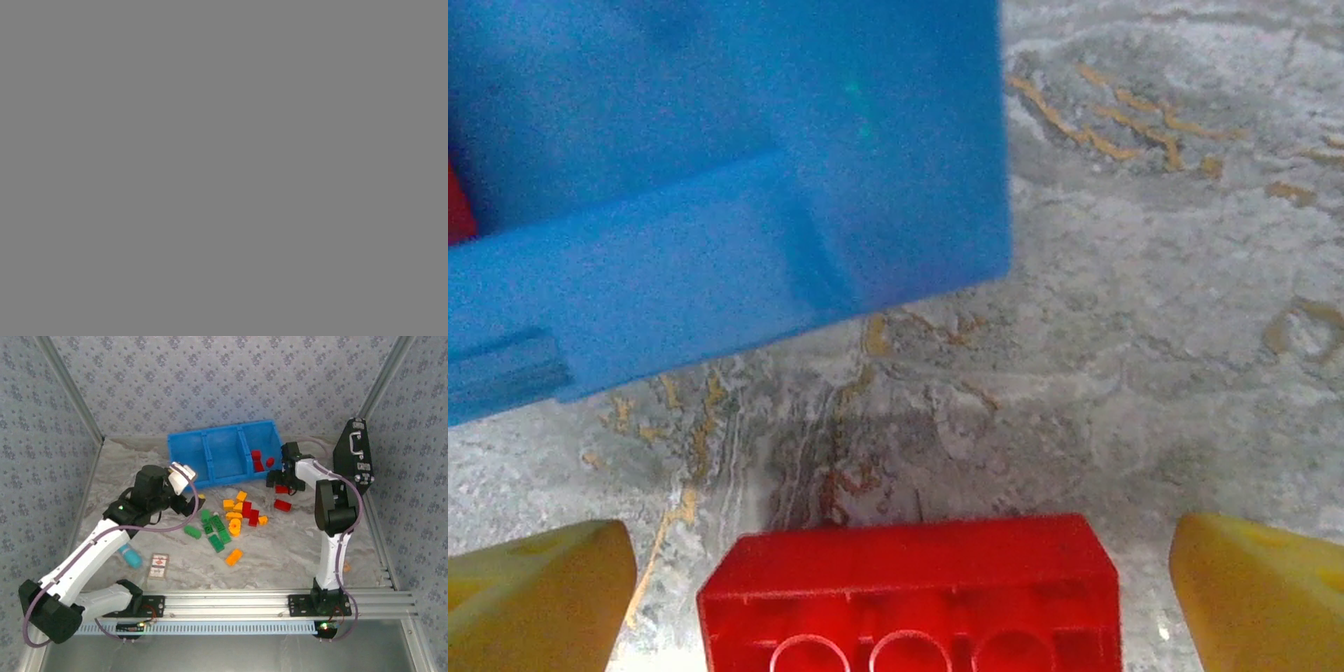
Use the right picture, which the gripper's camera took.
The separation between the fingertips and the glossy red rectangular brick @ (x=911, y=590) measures 1cm.
